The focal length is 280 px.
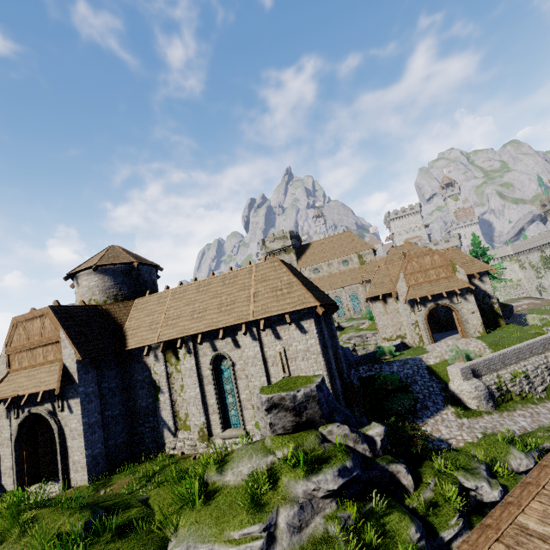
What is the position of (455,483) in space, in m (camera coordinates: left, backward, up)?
(-6.56, -9.98, -7.56)

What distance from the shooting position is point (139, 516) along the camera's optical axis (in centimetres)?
874

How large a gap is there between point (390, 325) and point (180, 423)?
81.1 ft

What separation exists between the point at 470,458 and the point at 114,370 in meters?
18.1

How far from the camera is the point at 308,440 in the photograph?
31.6 feet

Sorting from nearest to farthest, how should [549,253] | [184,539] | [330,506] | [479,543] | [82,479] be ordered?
1. [479,543]
2. [184,539]
3. [330,506]
4. [82,479]
5. [549,253]

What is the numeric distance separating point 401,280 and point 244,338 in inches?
822

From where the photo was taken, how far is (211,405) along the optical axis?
1470 cm

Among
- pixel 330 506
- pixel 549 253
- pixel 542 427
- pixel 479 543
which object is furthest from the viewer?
pixel 549 253

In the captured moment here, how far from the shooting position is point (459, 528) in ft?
28.2

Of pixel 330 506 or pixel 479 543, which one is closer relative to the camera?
pixel 479 543

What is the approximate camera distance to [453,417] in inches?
640

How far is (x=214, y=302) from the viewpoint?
15609mm

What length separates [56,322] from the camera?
14680mm

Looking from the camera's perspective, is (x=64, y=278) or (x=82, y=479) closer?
(x=82, y=479)

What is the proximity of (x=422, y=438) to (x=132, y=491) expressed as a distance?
1260 centimetres

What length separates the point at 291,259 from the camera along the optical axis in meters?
57.8

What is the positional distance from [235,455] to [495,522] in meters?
7.60

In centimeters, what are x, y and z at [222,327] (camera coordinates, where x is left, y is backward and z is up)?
(275, -1430, -275)

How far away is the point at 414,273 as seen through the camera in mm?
28391

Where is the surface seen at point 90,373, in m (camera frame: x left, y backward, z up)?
(9.71, -14.48, -5.18)

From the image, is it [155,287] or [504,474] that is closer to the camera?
[504,474]

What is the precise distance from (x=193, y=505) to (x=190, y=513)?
0.83 ft
